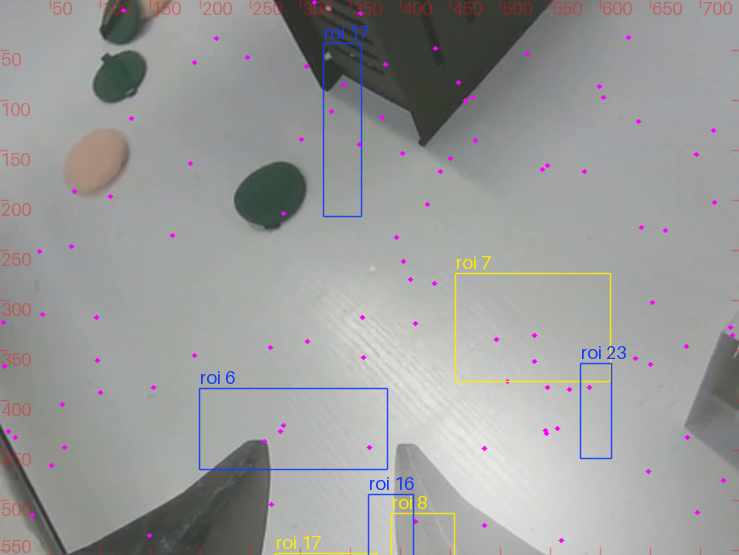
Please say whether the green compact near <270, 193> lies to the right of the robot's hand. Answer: no
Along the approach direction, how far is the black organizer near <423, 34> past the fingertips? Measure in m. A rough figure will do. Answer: About 0.31 m, forward only.
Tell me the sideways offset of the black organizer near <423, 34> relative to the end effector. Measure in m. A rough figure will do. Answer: Something like 0.04 m right.
